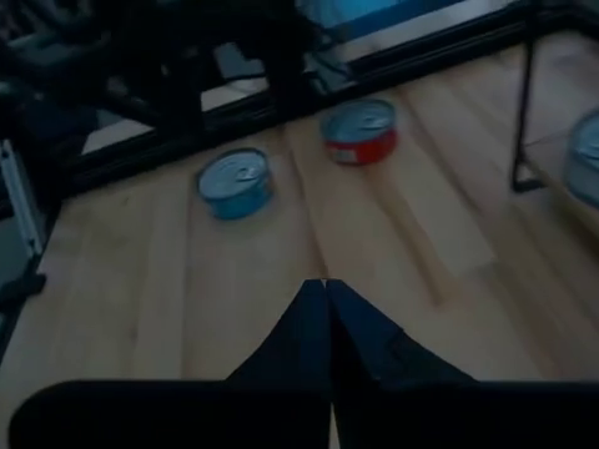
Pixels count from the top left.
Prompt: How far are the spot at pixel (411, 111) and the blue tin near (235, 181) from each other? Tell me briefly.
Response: Approximately 237 mm.

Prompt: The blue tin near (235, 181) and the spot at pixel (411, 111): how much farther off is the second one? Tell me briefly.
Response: Something like 67 mm.

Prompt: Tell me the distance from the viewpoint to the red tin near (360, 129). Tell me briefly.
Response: It's about 451 mm away.

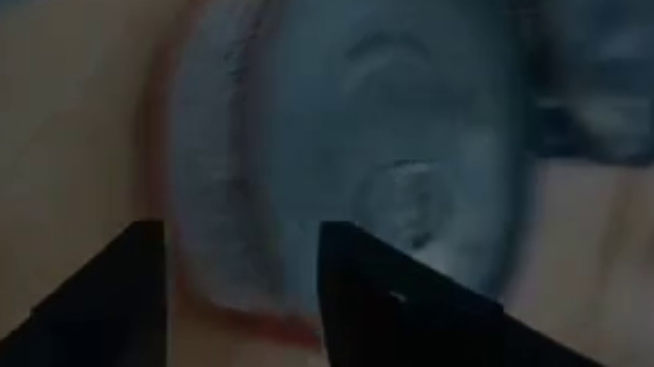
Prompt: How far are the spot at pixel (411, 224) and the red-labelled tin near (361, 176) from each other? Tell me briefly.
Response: Approximately 16 mm.

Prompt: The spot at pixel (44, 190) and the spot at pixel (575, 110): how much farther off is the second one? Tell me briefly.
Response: Something like 77 mm.

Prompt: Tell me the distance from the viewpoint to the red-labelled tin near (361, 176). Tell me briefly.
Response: It's about 137 mm away.

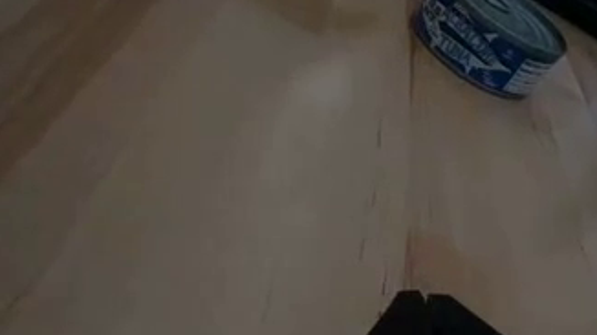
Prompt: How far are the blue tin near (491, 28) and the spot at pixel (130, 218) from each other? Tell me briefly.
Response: Approximately 216 mm.

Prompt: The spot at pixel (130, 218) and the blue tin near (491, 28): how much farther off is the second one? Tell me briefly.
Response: Something like 141 mm.

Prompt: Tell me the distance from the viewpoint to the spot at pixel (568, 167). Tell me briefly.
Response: It's about 296 mm away.

